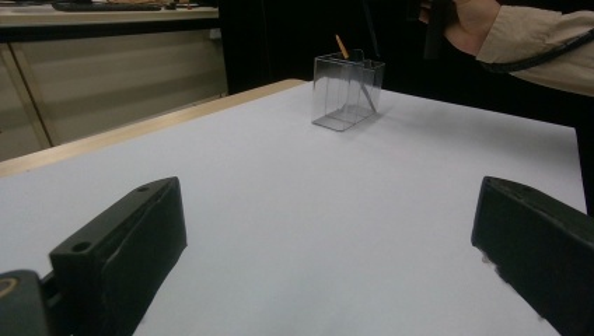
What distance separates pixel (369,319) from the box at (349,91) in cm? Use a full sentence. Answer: As the crow flies, pixel (369,319) to the box at (349,91) is 31.8 cm.
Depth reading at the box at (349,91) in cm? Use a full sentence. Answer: Relative to the camera, the box at (349,91) sits at a depth of 43.6 cm.
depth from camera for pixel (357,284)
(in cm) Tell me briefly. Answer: The depth at pixel (357,284) is 22.2 cm.
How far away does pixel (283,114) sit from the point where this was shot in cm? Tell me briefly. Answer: The distance from the camera to pixel (283,114) is 52.2 cm.
